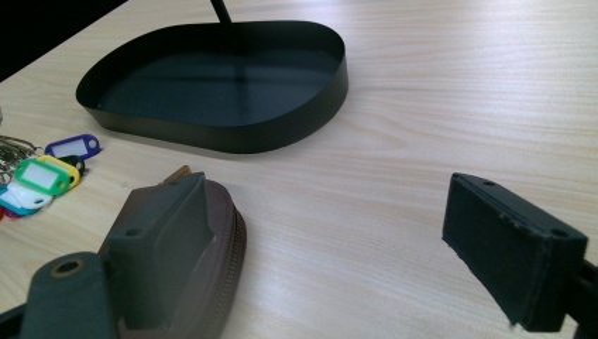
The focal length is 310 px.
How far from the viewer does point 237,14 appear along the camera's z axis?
0.432m

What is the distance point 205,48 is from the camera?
37.3 centimetres

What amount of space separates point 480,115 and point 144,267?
0.228 meters

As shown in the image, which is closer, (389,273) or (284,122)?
(389,273)

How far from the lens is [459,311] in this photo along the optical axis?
142 mm

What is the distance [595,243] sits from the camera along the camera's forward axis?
147 millimetres

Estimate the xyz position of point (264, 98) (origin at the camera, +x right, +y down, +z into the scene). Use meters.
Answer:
(-0.031, -0.065, 0.281)

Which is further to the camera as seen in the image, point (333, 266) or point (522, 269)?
point (333, 266)

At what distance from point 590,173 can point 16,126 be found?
53.8 centimetres

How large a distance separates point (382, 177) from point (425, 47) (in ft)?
0.514

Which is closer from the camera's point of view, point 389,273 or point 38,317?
point 38,317

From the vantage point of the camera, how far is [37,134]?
338 millimetres

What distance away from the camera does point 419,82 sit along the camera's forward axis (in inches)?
9.91

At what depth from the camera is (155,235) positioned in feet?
0.222

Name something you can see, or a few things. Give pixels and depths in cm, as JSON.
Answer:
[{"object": "pouch", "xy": [229, 260], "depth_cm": 16.2}, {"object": "lowest tags", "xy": [44, 175], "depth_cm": 25.5}]

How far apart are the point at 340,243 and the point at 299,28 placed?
0.735ft

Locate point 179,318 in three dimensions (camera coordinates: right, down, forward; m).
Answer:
(-0.053, 0.067, 0.137)

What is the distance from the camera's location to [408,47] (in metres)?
0.287
